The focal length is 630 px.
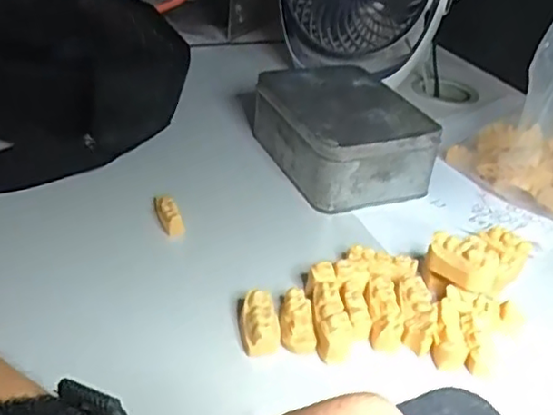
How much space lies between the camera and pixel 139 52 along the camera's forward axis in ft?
1.46

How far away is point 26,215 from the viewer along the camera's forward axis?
42.5 centimetres

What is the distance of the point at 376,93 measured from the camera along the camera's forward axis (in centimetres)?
45.8

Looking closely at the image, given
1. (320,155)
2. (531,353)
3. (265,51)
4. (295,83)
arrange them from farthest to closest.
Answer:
1. (265,51)
2. (295,83)
3. (320,155)
4. (531,353)

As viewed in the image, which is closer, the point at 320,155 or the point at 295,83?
the point at 320,155

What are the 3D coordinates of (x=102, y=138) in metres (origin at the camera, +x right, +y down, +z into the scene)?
(-0.113, -0.045, 0.413)

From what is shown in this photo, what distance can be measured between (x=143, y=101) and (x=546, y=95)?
0.26 m

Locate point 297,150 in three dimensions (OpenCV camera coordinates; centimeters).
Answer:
(1.4, -3.9, 42.9)

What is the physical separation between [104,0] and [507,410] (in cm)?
40.5

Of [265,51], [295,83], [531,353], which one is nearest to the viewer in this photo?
[531,353]

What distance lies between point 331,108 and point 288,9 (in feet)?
0.60

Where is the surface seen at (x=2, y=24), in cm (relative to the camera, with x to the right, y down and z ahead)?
(-19.6, -13.1, 45.7)

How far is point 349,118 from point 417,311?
15.0cm

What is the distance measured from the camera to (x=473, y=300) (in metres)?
0.34

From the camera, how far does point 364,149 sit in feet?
1.30

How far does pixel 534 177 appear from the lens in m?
0.44

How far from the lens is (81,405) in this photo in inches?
6.80

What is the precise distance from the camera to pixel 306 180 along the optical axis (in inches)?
16.59

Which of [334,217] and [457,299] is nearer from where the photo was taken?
[457,299]

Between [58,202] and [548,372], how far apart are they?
319 mm

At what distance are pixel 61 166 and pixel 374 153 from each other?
0.20 m

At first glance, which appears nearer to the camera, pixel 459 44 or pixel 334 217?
pixel 334 217

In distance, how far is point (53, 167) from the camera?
1.343 feet
